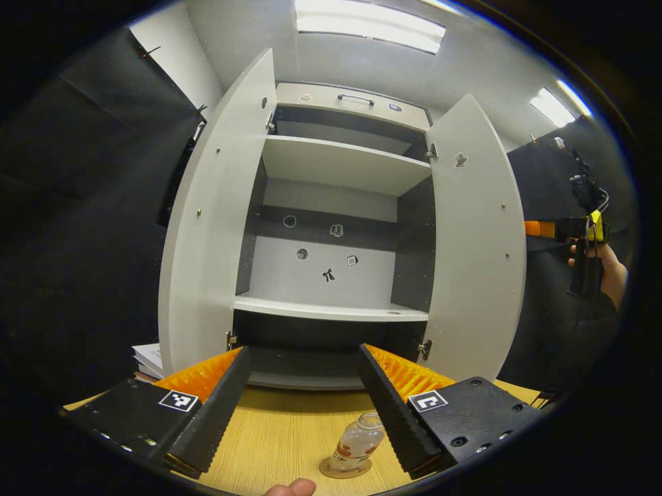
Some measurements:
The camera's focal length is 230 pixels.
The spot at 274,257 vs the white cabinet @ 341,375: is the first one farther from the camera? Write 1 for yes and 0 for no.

1

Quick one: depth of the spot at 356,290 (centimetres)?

78 centimetres

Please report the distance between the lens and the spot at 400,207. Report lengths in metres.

0.81 metres

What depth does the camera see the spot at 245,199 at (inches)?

17 inches

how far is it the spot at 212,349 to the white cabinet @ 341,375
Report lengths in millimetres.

403 millimetres

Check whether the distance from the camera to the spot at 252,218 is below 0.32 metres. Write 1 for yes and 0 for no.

0

